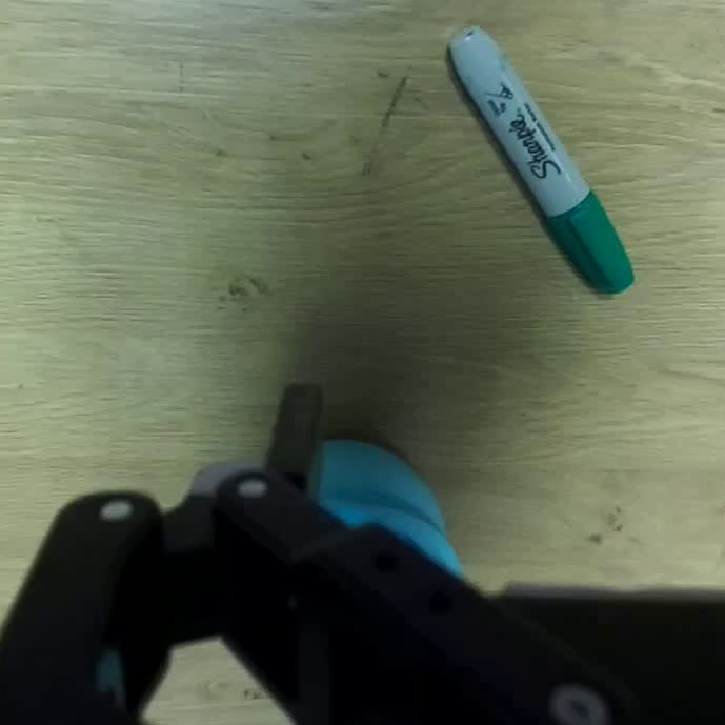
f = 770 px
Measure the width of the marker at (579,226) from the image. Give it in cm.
2.1
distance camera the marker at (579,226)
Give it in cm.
32.5
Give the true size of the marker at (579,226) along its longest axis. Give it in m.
0.131
